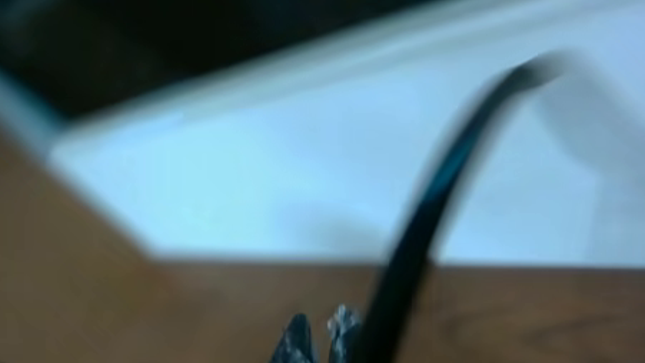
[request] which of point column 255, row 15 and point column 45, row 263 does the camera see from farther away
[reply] point column 45, row 263
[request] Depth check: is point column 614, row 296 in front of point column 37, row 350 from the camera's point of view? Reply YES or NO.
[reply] YES
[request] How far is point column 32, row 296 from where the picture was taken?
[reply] 97.6 cm
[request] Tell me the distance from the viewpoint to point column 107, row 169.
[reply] 94.4 cm
